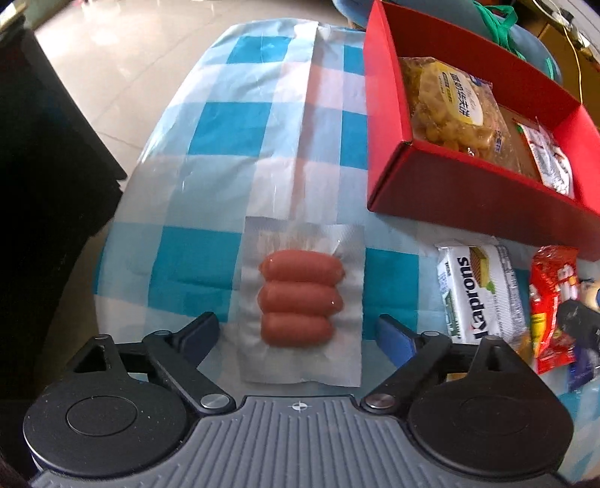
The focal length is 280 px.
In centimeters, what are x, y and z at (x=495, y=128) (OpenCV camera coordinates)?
(12.7, -8.1, 13.6)

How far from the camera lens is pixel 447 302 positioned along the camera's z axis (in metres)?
0.147

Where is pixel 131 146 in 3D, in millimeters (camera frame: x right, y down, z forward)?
(-342, -217, 467)

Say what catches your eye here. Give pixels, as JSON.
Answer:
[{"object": "dark cabinet", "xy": [45, 169]}]

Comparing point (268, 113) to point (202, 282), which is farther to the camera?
point (268, 113)

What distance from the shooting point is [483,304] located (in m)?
0.138

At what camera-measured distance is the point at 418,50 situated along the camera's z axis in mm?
193

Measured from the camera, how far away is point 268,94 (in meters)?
0.194

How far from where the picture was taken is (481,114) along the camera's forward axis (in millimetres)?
138

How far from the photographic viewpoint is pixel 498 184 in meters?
0.114

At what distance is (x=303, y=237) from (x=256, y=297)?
4.3cm

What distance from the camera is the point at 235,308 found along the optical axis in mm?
152

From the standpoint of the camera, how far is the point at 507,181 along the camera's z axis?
0.109 m

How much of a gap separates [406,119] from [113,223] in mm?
197

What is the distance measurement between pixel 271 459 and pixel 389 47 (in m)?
0.191

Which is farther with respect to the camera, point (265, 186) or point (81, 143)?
point (81, 143)

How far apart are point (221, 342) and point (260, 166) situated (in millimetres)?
111

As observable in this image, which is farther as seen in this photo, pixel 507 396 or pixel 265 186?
pixel 265 186
